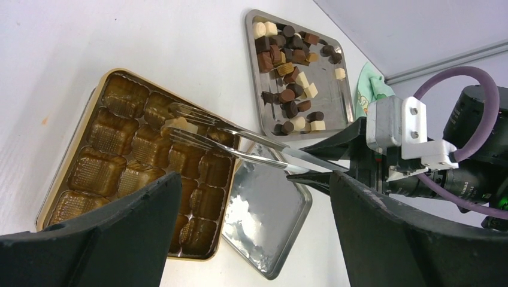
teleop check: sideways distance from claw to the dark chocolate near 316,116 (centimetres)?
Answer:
Right: 13.3 centimeters.
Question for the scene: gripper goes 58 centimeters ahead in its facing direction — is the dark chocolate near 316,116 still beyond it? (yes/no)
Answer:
No.
